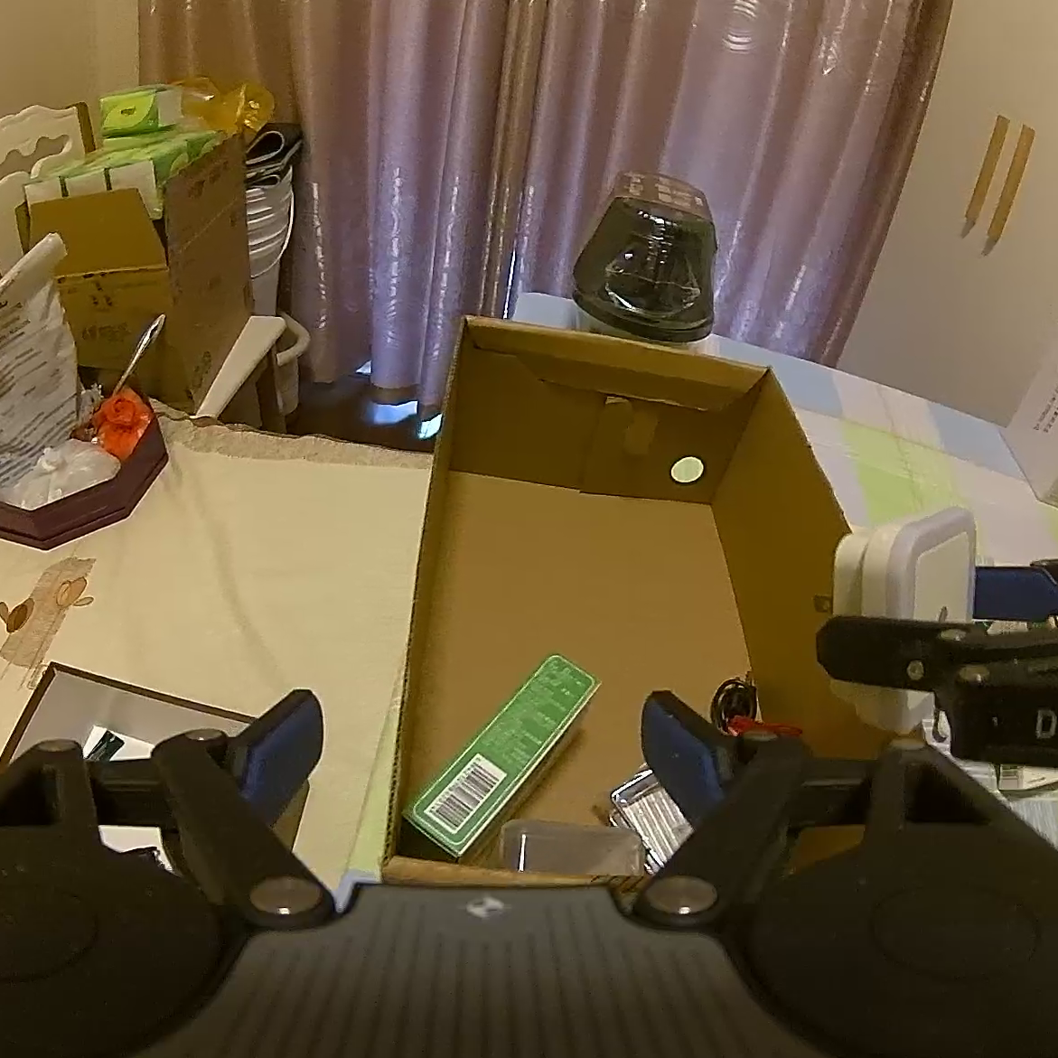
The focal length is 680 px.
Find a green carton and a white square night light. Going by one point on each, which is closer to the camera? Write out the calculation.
Green carton: at (506, 760), depth ≈ 28.5 cm
White square night light: at (907, 559), depth ≈ 16.1 cm
Compare the depths: 16.1 < 28.5
Answer: white square night light
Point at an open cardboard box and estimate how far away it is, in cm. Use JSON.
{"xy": [778, 525], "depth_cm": 39.2}
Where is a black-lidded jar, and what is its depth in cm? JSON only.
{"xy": [646, 263], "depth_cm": 50.2}
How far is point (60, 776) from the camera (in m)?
0.076
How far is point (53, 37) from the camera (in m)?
1.015
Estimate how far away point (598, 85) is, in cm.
121.0
